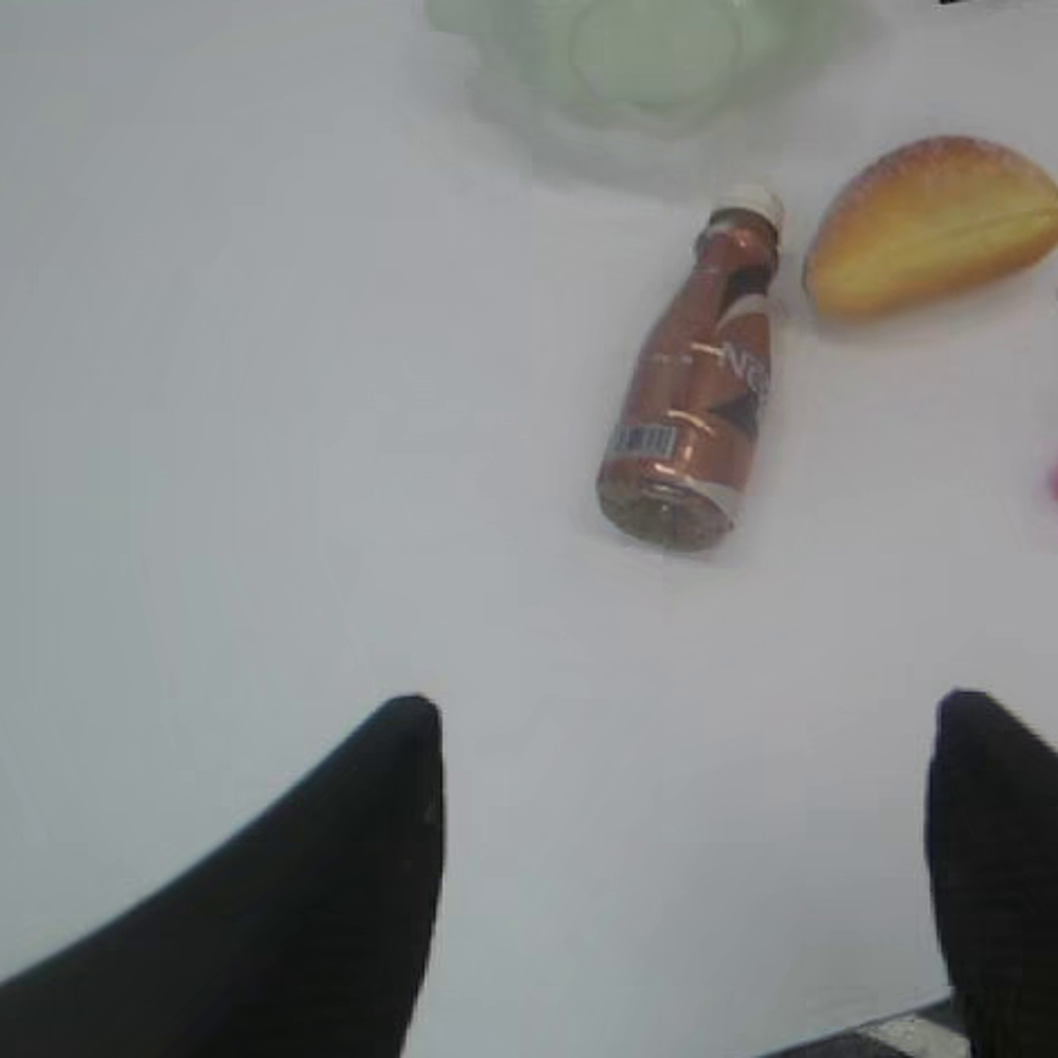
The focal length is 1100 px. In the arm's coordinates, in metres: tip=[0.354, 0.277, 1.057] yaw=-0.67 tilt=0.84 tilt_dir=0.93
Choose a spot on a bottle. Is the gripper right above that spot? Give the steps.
Bottle: at (686, 439)
Going straight down, the gripper lands at: (698, 962)
Offset right in the picture ≈ -0.004 m
Offset up in the picture ≈ 0.176 m
Picture right, in the arm's axes = (cos(yaw), sin(yaw)) = (cos(-0.67), sin(-0.67)) = (0.784, -0.621)
Picture up, in the arm's axes = (-sin(yaw), cos(yaw)) = (0.621, 0.784)
Move = offset right × picture right + offset up × picture up = -0.004 × (0.784, -0.621) + 0.176 × (0.621, 0.784) = (0.106, 0.140) m
New position = tip + move = (0.354, 0.277) + (0.106, 0.140) = (0.460, 0.417) m
Distance to move = √(0.106² + 0.140²) = 0.176 m
Lined up (within 0.02 m)? 0.176 ≥ 0.02, so no
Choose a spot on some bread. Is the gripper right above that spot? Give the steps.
Bread: at (949, 214)
Going straight down, the gripper lands at: (698, 962)
Offset right in the picture ≈ 0.104 m
Offset up in the picture ≈ 0.283 m
Picture right, in the arm's axes = (cos(yaw), sin(yaw)) = (cos(-0.67), sin(-0.67)) = (0.784, -0.621)
Picture up, in the arm's axes = (-sin(yaw), cos(yaw)) = (0.621, 0.784)
Move = offset right × picture right + offset up × picture up = 0.104 × (0.784, -0.621) + 0.283 × (0.621, 0.784) = (0.257, 0.157) m
New position = tip + move = (0.354, 0.277) + (0.257, 0.157) = (0.611, 0.434) m
Distance to move = √(0.257² + 0.157²) = 0.301 m
Lined up (within 0.02 m)? 0.301 ≥ 0.02, so no
